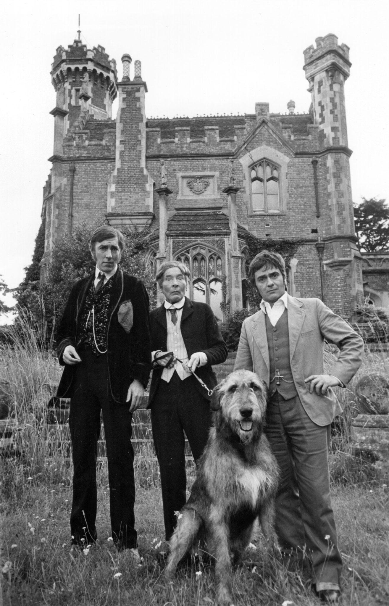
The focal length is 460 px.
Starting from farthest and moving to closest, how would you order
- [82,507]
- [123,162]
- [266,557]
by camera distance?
[123,162]
[82,507]
[266,557]

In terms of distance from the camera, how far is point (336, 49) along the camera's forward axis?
19734mm

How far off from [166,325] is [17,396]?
307 centimetres

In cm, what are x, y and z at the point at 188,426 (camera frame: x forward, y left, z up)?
(329, 4, -89)

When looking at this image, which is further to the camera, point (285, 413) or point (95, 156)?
point (95, 156)

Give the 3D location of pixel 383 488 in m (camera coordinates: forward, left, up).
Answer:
(4.12, -1.70, -1.67)

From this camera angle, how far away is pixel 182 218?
58.3 feet

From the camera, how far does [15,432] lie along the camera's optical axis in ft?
16.8

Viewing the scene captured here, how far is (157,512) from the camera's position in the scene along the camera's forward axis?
4.16m

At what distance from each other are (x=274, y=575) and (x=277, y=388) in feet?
3.35

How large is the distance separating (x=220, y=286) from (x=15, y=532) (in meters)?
13.9

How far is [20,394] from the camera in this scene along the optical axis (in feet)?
18.9

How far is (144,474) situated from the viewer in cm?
516

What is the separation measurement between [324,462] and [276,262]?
4.09 ft

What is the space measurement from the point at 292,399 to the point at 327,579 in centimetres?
96

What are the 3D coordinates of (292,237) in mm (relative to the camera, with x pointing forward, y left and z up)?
(19078, -4070, 2719)

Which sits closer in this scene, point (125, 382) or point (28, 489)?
point (125, 382)

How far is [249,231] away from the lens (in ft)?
62.7

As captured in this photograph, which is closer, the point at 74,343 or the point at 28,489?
the point at 74,343

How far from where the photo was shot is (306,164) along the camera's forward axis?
64.8 feet

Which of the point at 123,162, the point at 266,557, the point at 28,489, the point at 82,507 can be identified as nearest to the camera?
the point at 266,557

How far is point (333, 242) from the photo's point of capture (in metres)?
18.6

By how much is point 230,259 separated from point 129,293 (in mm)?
13264
